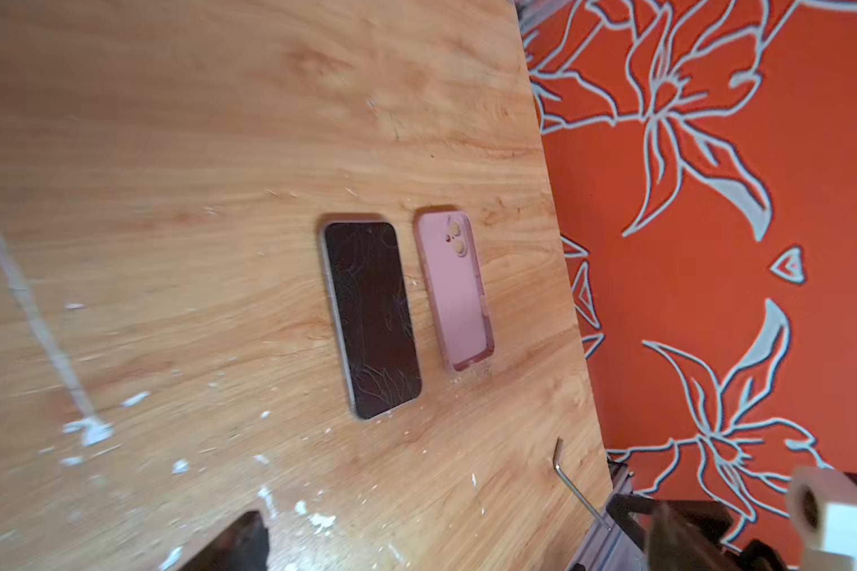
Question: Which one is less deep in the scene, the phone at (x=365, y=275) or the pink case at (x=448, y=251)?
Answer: The phone

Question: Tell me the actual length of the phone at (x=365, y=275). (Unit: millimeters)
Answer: 147 millimeters

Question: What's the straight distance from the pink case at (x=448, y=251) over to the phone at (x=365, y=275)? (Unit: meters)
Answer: 0.107 meters

